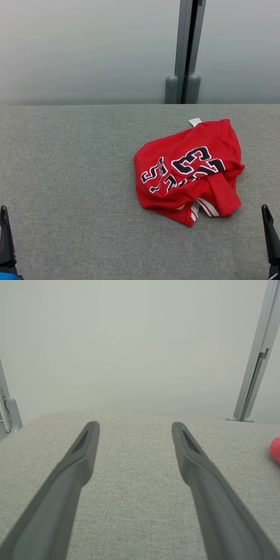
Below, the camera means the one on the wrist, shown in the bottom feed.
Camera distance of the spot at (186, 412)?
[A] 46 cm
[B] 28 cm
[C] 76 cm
C
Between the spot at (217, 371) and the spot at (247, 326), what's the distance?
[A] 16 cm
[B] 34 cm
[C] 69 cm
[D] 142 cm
A
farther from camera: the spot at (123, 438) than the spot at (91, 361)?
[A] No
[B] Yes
A
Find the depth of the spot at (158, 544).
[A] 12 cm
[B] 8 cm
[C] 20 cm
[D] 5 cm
C
